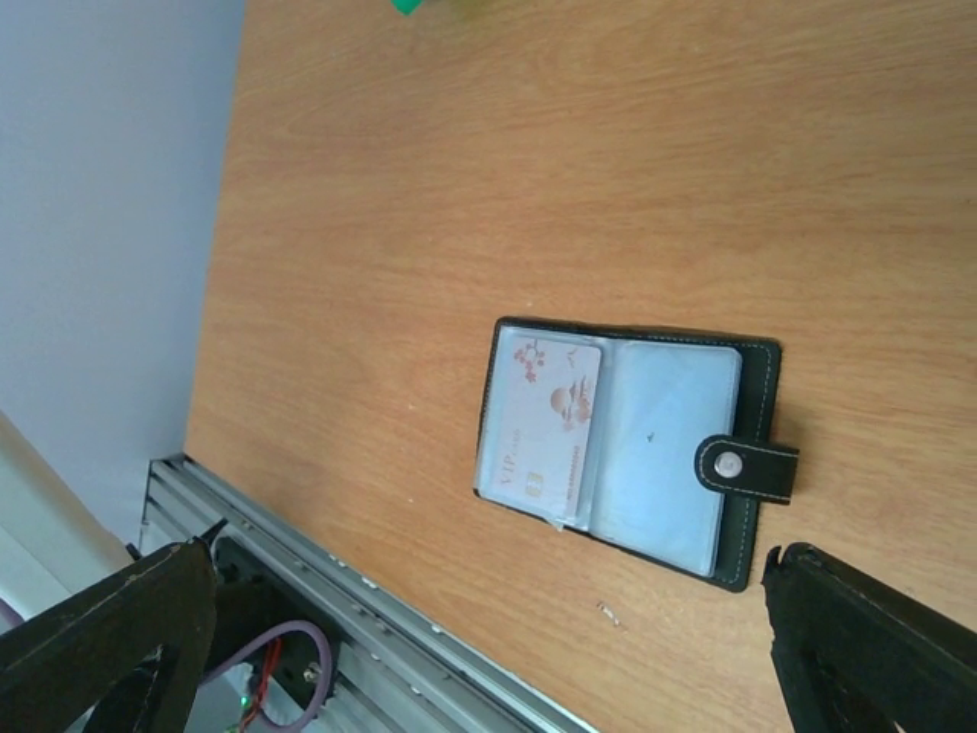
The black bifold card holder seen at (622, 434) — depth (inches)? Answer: around 11.0 inches
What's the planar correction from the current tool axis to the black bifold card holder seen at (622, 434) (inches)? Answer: right: 2.4 inches, then down: 3.2 inches
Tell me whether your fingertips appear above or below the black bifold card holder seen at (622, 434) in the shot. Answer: below
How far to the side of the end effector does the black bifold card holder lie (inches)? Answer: right: 2.4 inches
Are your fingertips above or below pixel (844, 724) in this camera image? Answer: above
